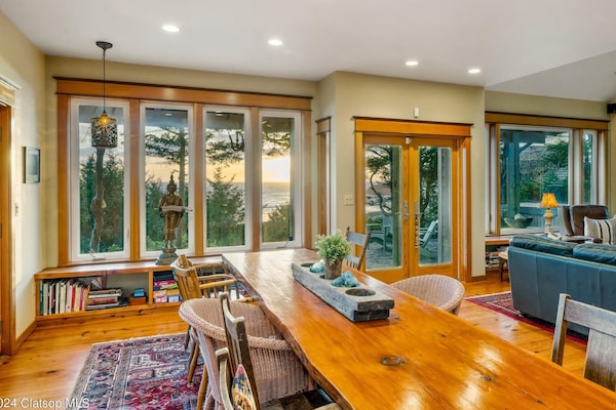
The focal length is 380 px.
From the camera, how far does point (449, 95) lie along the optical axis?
527 cm

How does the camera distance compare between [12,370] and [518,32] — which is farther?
[518,32]

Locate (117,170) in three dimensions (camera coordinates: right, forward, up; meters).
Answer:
(-2.17, 4.39, 0.39)

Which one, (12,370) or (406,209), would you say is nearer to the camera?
(12,370)

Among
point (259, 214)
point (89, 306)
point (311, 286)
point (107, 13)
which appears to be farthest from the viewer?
point (259, 214)

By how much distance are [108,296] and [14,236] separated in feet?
3.69

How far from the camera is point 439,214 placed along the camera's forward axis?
5.47 m

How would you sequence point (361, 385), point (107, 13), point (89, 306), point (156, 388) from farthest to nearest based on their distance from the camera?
point (89, 306), point (107, 13), point (156, 388), point (361, 385)

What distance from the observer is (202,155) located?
4.67 meters

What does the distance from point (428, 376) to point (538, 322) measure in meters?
3.39

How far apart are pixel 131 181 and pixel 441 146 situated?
4.06m

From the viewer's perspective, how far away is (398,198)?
517 centimetres

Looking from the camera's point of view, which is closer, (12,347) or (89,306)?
(12,347)

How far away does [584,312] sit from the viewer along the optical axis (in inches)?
53.7

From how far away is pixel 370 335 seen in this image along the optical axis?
4.82 ft

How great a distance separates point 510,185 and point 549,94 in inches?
65.9

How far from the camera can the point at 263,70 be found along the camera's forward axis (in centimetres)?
460

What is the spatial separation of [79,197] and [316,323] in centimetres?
373

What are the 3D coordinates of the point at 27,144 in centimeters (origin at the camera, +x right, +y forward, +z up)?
(-260, 356, 57)

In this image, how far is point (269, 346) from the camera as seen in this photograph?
161cm

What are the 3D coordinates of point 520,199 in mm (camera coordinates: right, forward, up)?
(3639, 6589, 97)

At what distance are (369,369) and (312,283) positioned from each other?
898 millimetres

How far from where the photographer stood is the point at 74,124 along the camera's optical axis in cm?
423
